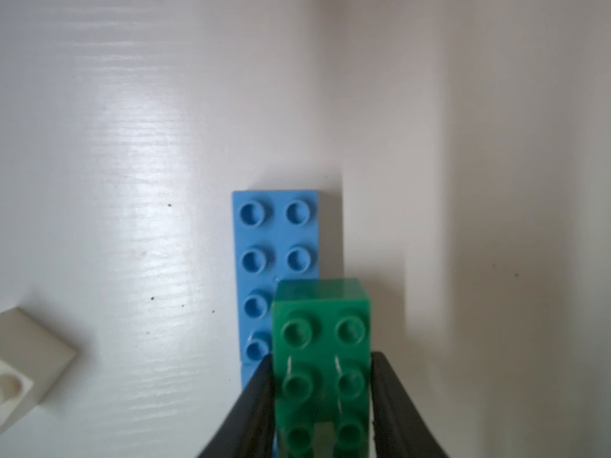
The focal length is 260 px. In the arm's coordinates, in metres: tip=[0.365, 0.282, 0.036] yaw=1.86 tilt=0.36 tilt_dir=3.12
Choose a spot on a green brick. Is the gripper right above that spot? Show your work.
Green brick: at (320, 317)
Where the gripper would land: (316, 373)
Offset right in the image ≈ -0.001 m
Offset up in the image ≈ 0.026 m
Image right, in the arm's axes = (cos(yaw), sin(yaw)) = (cos(1.86), sin(1.86)) = (-0.285, 0.958)
Image up, in the arm's axes = (-sin(yaw), cos(yaw)) = (-0.958, -0.285)
Move = offset right · image right + offset up · image up = -0.001 · (-0.285, 0.958) + 0.026 · (-0.958, -0.285) = (-0.025, -0.008) m
Goal = tip + move = (0.365, 0.282) + (-0.025, -0.008) = (0.340, 0.274) m
Distance to move = √((-0.025)² + (-0.008)²) = 0.026 m
Lined up (within 0.02 m)? 0.026 ≥ 0.02, so no
